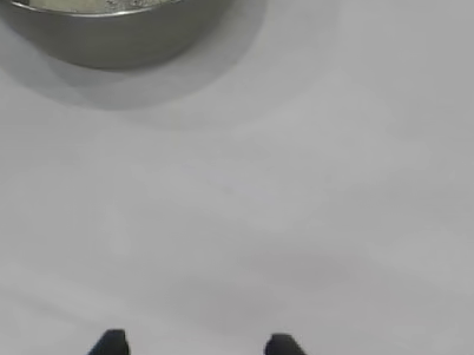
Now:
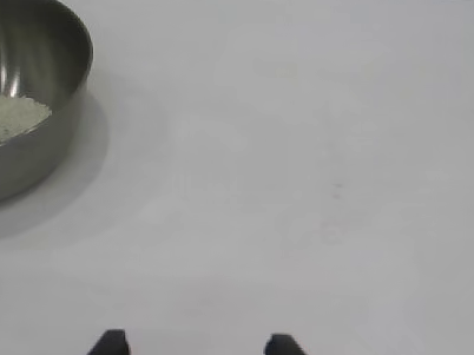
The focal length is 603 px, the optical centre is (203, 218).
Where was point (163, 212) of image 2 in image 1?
[309, 116]
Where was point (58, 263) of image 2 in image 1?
[184, 149]
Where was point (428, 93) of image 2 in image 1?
out of view
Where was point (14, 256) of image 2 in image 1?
[141, 131]
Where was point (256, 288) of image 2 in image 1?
[396, 229]
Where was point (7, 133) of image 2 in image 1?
out of view
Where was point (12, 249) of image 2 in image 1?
[140, 122]
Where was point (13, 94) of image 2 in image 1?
out of view
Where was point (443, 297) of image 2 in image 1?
out of view
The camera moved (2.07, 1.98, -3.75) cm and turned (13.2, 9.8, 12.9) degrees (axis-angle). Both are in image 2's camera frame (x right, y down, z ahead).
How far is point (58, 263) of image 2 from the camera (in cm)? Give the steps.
Match in image 1: (184, 149)
Lens distortion: small
With the camera's turn undone = (184, 149) rotated by (-13.2, -9.8, -12.9) degrees = (80, 306)
Disparity in y = 306 − 263 = 43 px
Pixels from centre = 306 − 218 = 88 px
Depth = (focal length × move down − pixels from centre × move ahead) / disparity = (603 × 1.98 − 88 × (-3.75)) / 43 = (1193.94 − (-330)) / 43 = 1523.94 / 43 = 35.4 cm
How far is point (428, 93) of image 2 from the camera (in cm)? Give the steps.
Match in image 1: out of view, so can't triangulate
Depth ≈ 46.1 cm
